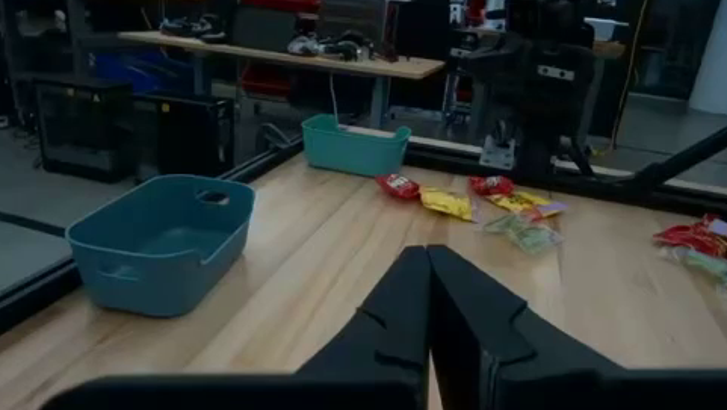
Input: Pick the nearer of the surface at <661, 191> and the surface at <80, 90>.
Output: the surface at <661, 191>
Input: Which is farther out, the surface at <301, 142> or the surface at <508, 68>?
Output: the surface at <301, 142>
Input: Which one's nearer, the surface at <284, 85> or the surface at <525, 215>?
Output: the surface at <525, 215>
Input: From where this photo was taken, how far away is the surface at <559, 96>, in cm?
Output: 54.4 cm
